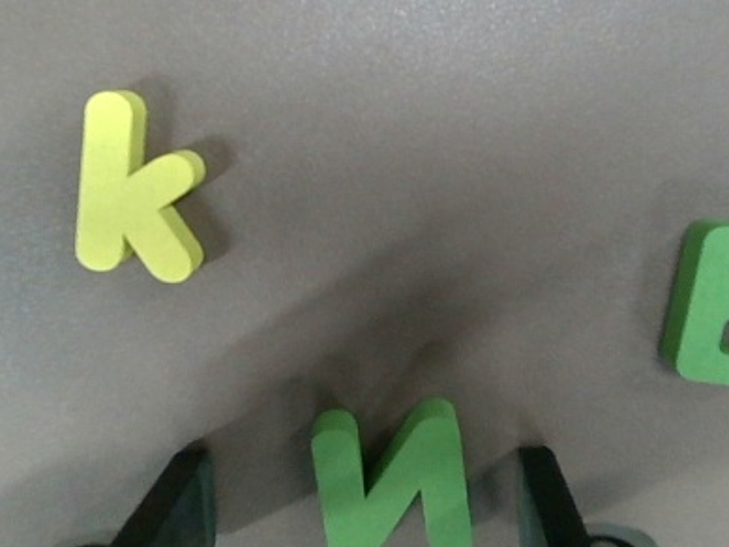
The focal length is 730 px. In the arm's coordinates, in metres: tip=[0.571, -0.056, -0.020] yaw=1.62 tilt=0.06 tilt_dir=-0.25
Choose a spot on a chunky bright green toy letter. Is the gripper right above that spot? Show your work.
Chunky bright green toy letter: pixel (424, 461)
Going straight down, the gripper lands at: (366, 477)
Gap right in the image ≈ 0.013 m
Gap up in the image ≈ 0.014 m
Image right, in the arm's axes = (cos(yaw), sin(yaw)) = (cos(1.62), sin(1.62)) = (-0.049, 0.999)
Image up, in the arm's axes = (-sin(yaw), cos(yaw)) = (-0.999, -0.049)
Move = gap right × image right + gap up × image up = 0.013 × (-0.049, 0.999) + 0.014 × (-0.999, -0.049) = (-0.015, 0.012) m
Goal = tip + move = (0.571, -0.056) + (-0.015, 0.012) = (0.556, -0.044) m
Length of the move = √((-0.015)² + 0.012²) = 0.019 m
Lined up (within 0.02 m)? 0.019 < 0.02, so yes
